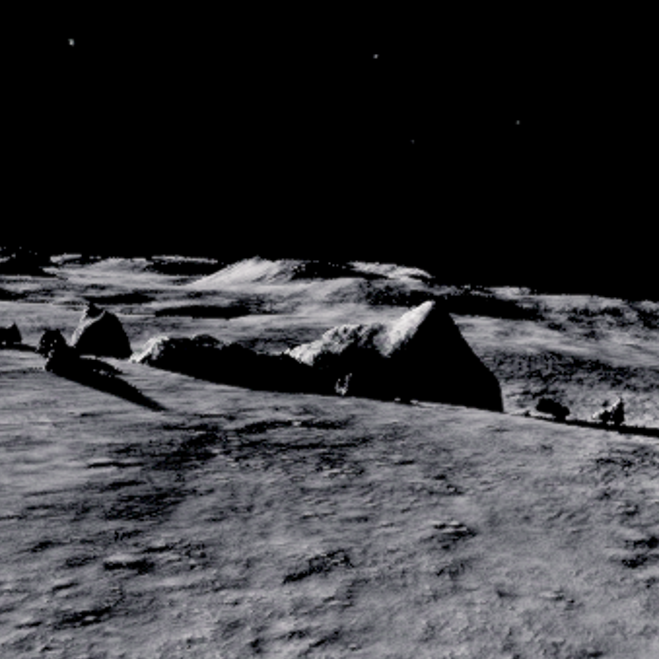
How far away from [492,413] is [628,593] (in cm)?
2082

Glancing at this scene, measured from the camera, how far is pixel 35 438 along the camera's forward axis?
725 inches

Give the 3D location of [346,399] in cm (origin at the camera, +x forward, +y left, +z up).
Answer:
(3076, -76, -342)

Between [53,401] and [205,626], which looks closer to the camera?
[205,626]

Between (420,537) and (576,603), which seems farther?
(420,537)

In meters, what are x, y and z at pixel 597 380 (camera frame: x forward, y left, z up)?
(81.77, -33.84, -6.39)

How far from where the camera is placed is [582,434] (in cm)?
2981

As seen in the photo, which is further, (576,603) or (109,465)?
(109,465)

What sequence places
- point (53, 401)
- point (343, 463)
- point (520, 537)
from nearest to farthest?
point (520, 537) → point (343, 463) → point (53, 401)

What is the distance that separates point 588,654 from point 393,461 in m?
10.0

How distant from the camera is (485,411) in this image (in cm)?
3447

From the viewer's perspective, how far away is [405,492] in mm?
17783

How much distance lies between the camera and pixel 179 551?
12.8 m

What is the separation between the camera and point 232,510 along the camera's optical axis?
1518cm

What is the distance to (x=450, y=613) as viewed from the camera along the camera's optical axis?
11.6 meters

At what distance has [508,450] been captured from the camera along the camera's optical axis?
2371 cm

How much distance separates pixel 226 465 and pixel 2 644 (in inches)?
364

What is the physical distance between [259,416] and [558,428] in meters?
15.1

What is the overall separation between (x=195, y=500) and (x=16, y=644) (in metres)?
6.41

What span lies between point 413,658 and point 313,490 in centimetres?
725

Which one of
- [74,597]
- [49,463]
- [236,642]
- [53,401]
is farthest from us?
[53,401]

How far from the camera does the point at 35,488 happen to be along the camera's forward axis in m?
15.0

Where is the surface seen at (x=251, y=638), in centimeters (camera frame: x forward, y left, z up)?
(1008, 126, -487)
